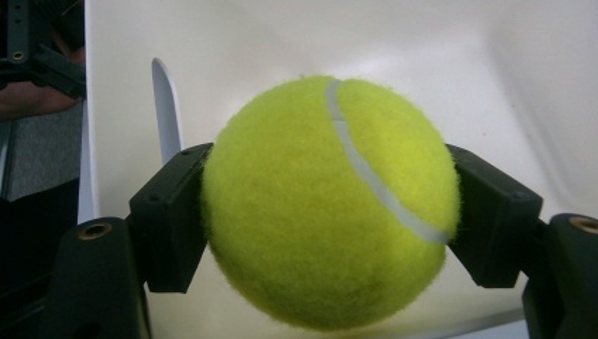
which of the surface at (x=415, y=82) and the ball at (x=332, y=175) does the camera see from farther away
The surface at (x=415, y=82) is the more distant one.

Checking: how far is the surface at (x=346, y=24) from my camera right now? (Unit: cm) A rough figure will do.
It's 22 cm away.

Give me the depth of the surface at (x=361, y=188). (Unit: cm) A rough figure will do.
Around 7 cm.

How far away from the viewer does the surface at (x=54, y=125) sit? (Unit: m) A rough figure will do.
Looks like 1.08 m.

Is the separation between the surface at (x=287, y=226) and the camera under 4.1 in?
yes

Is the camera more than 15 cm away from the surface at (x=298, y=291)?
no

